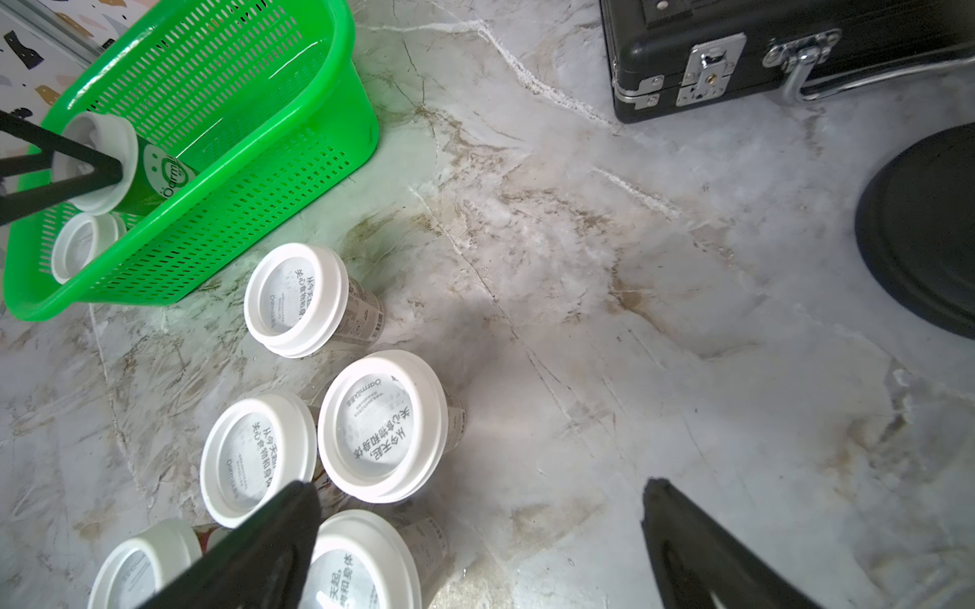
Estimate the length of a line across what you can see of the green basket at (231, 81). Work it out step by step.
True span ≈ 25.3 cm
Edges: (103, 54), (246, 248)
Span in pixels = √((246 - 103)² + (248 - 54)²) = 241 px
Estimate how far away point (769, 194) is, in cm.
21.4
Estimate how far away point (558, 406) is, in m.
0.221
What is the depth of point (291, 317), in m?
0.222
